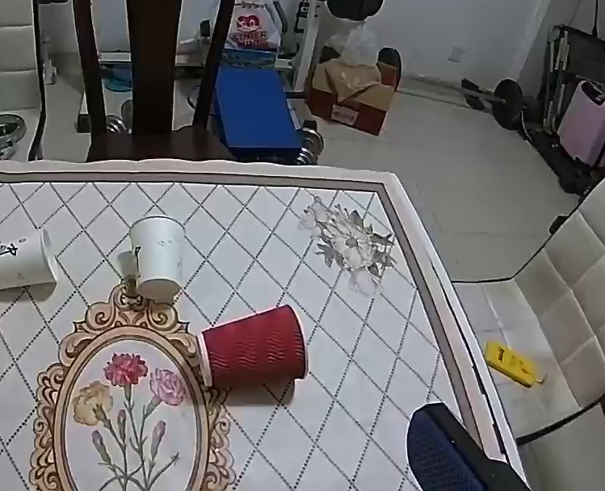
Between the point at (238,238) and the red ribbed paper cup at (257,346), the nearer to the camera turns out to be the red ribbed paper cup at (257,346).
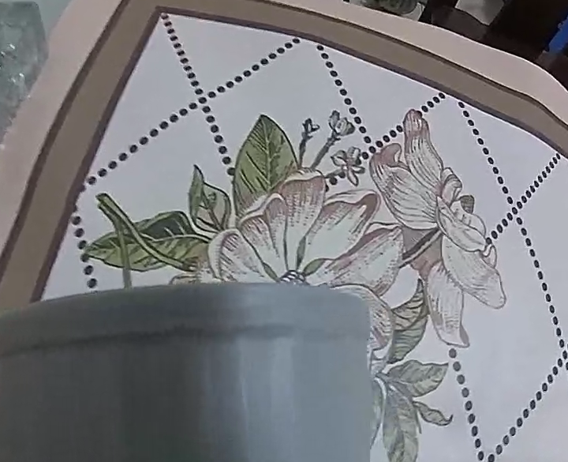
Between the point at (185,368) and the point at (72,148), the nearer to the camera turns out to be the point at (185,368).
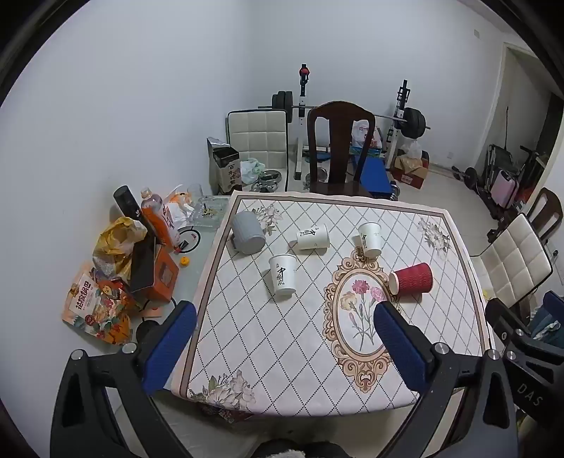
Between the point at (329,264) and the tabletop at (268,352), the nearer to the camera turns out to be the tabletop at (268,352).
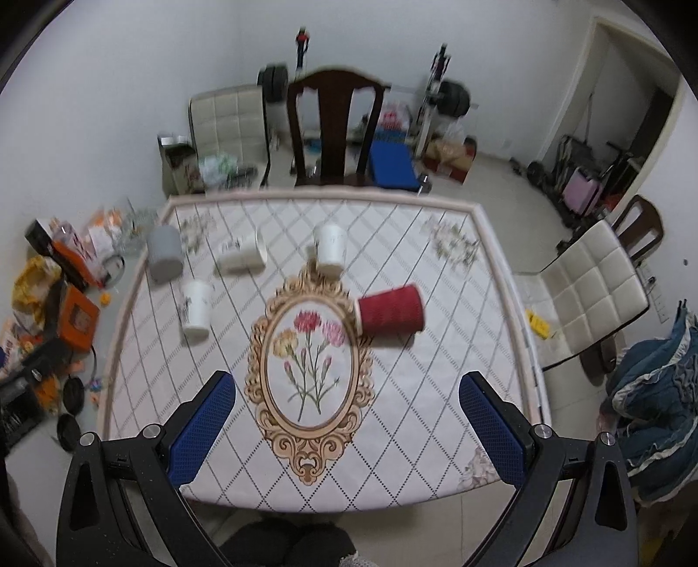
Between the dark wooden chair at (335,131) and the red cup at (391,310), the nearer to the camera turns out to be the red cup.
